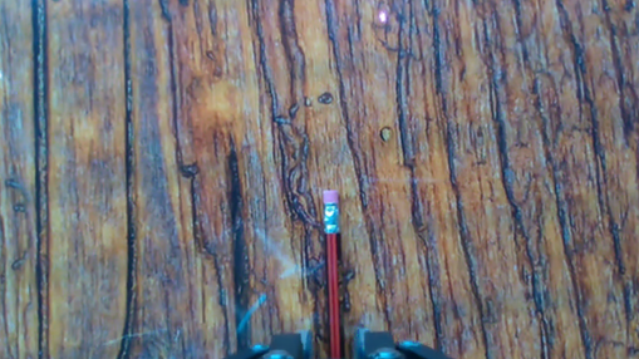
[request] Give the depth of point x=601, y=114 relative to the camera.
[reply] Looks like 25.8 cm.
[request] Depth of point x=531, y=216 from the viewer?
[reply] Its depth is about 25.9 cm.
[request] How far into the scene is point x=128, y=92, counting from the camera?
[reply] The camera is 27.8 cm from point x=128, y=92.
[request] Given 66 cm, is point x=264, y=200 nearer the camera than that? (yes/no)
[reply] Yes
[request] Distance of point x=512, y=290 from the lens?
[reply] Estimated at 25.8 cm.
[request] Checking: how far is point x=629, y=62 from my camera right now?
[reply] Looks like 25.7 cm.
